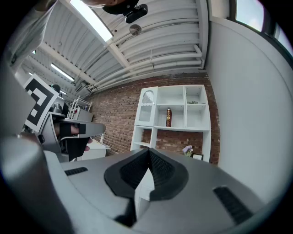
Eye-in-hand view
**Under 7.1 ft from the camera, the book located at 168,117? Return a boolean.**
True

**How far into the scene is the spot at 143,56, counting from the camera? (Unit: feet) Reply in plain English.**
4.8 ft.

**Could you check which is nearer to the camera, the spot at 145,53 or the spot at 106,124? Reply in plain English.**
That would be the spot at 145,53.

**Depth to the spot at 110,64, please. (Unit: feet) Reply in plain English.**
The depth is 5.6 ft.

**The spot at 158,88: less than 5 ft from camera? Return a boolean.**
True

